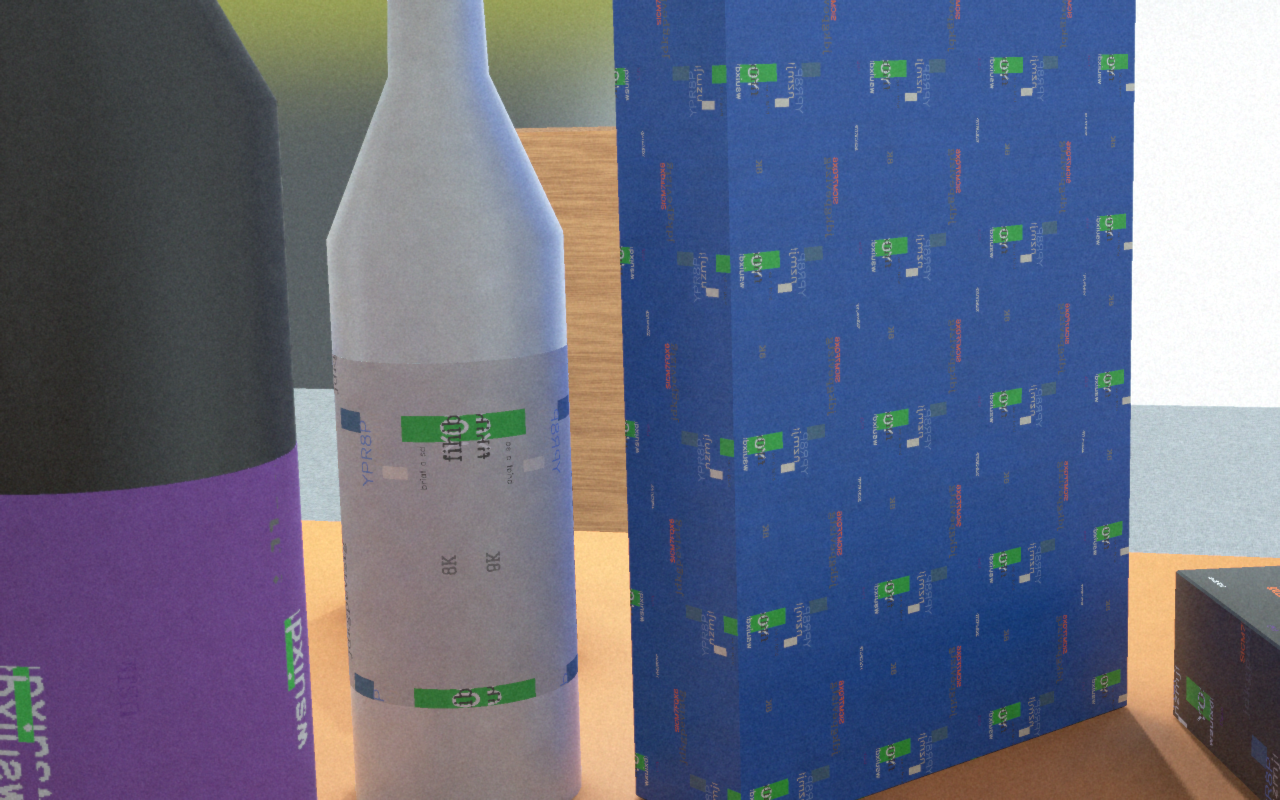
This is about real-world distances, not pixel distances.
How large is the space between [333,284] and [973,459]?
219 millimetres

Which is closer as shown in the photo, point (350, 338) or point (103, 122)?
point (103, 122)

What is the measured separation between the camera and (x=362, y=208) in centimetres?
62.0

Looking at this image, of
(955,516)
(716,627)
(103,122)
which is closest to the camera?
(103,122)

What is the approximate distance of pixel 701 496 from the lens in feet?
2.021

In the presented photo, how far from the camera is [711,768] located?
62.9 centimetres

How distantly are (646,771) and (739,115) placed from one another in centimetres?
21.8

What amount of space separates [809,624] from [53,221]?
0.305 metres

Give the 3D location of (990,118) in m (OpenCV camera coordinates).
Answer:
(0.115, -0.092, 0.657)

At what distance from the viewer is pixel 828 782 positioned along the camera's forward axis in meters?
0.643

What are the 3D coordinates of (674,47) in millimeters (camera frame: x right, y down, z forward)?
(10, -106, 600)

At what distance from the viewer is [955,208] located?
0.651 m

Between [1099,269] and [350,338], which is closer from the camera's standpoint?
[350,338]

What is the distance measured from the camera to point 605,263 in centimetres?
240.7

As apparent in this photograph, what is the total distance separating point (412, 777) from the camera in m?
0.639

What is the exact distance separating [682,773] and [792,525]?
0.294 ft

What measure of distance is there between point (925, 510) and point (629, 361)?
0.364ft

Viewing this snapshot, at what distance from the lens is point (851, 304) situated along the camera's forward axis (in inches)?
24.65

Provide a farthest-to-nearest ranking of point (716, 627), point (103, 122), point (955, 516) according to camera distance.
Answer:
point (955, 516) > point (716, 627) > point (103, 122)

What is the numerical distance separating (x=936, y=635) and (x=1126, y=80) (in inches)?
8.08

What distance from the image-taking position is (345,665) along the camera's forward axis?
0.819m

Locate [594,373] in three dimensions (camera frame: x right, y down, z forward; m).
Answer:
(-0.055, -0.032, 2.433)
